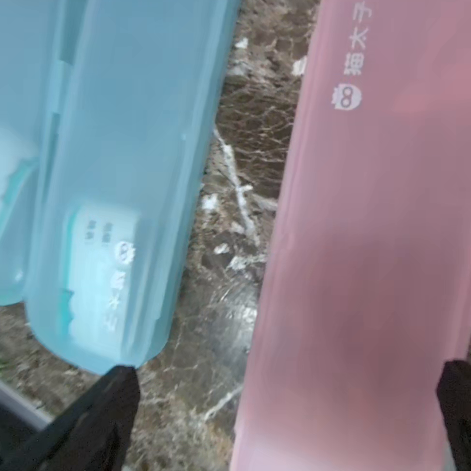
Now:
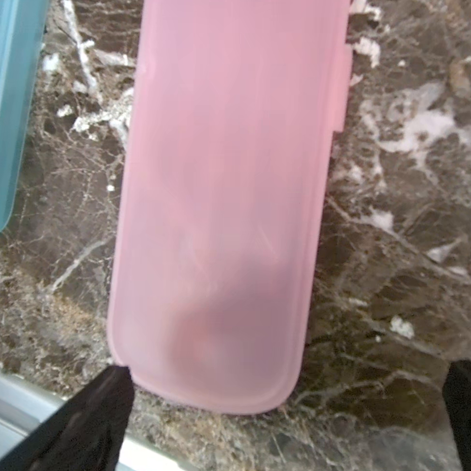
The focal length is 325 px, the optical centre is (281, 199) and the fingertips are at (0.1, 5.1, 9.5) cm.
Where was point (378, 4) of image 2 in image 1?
out of view
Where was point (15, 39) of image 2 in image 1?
[187, 189]
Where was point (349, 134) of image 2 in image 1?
out of view
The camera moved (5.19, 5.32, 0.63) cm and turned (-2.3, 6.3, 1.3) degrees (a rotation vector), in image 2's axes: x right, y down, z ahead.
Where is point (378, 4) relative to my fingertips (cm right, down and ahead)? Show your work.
Same point in image 1: out of view, so can't triangulate
Depth ≈ 12.2 cm
Right of the camera ≈ 3.6 cm
Down from the camera ≈ -6.9 cm
From the fingertips = (right, down, depth) - fingertips = (3.6, -6.9, 12.2) - (0.1, 5.1, 9.5) = (3.5, -12.0, 2.7) cm
Between the fingers? no
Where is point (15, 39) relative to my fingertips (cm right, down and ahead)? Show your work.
Same point in image 1: (187, 189)
Lens distortion: small
With the camera's turn undone = (187, 189) rotated by (2.3, -6.3, -1.3) degrees = (146, 178)
Shift in y = 178 - 39 = 139 px
Pixels from centre = 178 - 199 = -21 px
Depth = (focal length · move down - pixels from centre · move ahead) / shift = (325 · 5.32 - (-21) · 0.63) / 139 = (1729 - (-13.23)) / 139 = 1742.23 / 139 = 12.5 cm
Right of the camera ≈ -10.3 cm
Down from the camera ≈ -5.8 cm
From the fingertips = (right, down, depth) - fingertips = (-10.3, -5.8, 12.5) - (0.1, 5.1, 9.5) = (-10.4, -10.9, 3.0) cm
Between the fingers? no
